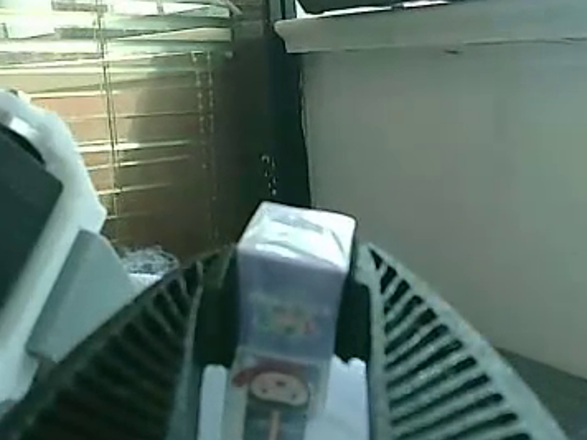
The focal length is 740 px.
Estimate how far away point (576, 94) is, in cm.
50.2
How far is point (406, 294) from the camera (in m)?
0.111
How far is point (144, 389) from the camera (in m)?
0.091
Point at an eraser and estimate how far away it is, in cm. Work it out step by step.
Pixel: (282, 346)
Edge pixels: (233, 359), (328, 372)
Span in pixels = sqrt((328 - 233)**2 + (372 - 359)**2) = 96 px
Actual span ~ 1.6 cm
Distance from the camera = focal length * actual span / span in pixels = 740 * 1.6 / 96 = 12.3 cm
